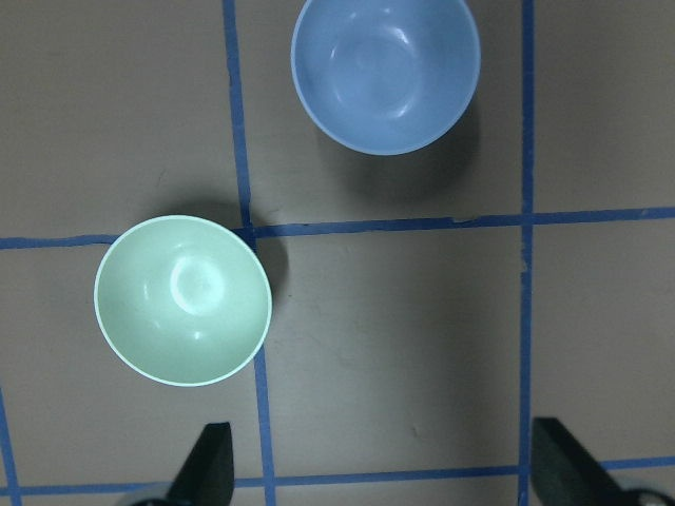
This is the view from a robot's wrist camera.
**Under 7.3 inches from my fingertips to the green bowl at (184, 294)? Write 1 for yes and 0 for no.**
0

